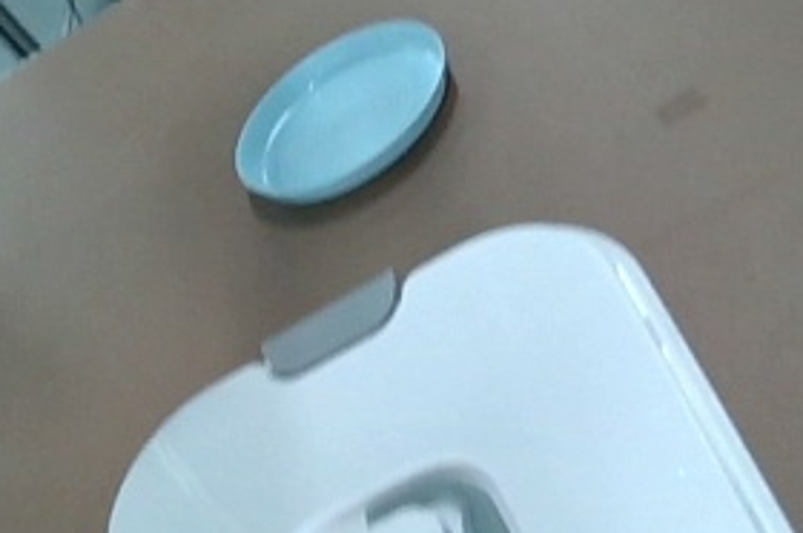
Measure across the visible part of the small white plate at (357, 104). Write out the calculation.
Real size ≈ 18.0 cm
Edge pixels: (244, 185), (443, 44)
Size in the image = sqrt((443 - 244)^2 + (185 - 44)^2) = 244 px
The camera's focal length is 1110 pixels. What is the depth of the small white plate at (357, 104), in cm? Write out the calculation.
Depth = focal length * real size / size in the image = 1110 * 18.0 / 244 = 81.9 cm
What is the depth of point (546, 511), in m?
0.338
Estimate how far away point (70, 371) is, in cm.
81.4
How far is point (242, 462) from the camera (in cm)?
41.2
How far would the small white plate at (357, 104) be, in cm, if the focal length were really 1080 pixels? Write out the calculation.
Depth = focal length * real size / size in the image = 1080 * 18.0 / 244 = 79.7 cm
